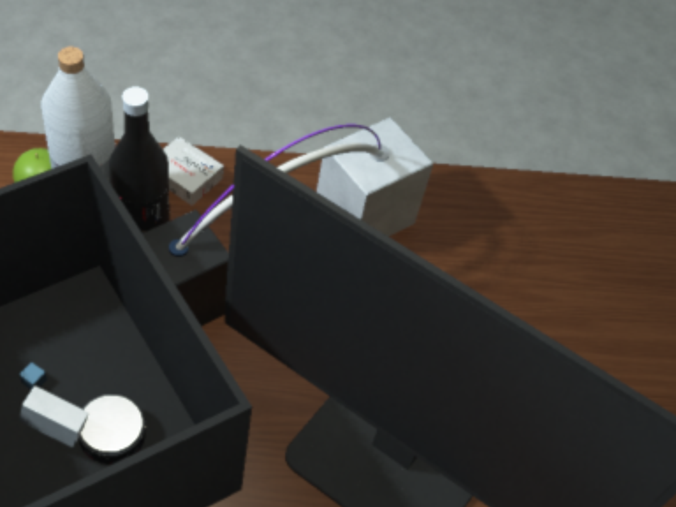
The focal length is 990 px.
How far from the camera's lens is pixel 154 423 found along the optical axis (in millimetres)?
1245

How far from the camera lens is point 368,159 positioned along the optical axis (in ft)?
4.54

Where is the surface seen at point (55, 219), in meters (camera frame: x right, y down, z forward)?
(-0.362, -0.045, 1.252)

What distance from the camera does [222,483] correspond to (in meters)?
1.16

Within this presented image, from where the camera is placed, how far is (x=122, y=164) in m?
1.23

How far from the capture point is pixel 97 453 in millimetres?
1177

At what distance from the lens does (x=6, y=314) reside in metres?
1.31

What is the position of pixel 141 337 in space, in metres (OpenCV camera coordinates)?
(-0.265, 0.112, 1.320)

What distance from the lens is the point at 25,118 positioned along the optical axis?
267.8cm

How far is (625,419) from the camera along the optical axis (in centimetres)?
92.0

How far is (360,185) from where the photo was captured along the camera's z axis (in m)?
1.35

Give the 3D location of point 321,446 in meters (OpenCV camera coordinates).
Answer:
(-0.021, 0.244, 1.251)
